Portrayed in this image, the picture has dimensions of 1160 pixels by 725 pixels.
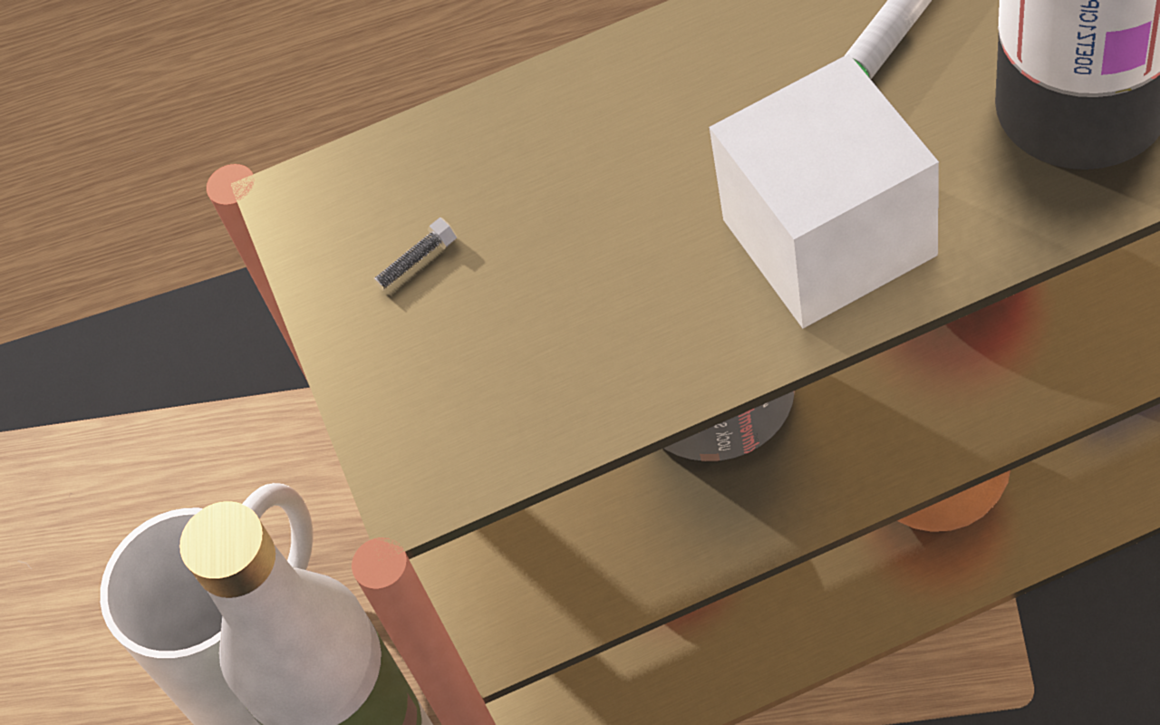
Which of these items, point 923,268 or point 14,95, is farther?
point 14,95

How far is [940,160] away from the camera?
684 mm

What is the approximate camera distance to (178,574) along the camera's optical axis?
0.878 metres

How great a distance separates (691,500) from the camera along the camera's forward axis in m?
0.779

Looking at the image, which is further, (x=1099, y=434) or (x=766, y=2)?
(x=1099, y=434)

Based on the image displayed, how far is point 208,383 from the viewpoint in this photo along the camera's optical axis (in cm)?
101.0

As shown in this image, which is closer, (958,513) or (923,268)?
(923,268)

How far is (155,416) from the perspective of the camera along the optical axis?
39.49 inches

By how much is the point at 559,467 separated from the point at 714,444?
13.6 cm

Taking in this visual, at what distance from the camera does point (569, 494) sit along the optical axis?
0.788 meters

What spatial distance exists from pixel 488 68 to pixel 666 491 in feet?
5.024

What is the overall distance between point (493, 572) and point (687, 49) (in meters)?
0.218

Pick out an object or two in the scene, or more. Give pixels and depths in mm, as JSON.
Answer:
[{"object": "bolt", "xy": [417, 253], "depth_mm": 690}]

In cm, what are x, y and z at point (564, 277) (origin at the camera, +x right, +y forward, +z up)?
(-0.6, 68.3, 2.9)

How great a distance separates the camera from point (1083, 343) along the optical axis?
788mm

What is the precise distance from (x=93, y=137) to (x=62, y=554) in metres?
1.406

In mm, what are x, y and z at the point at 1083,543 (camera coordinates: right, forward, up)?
(227, 885, -82)

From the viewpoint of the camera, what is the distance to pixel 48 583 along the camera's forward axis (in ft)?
3.157
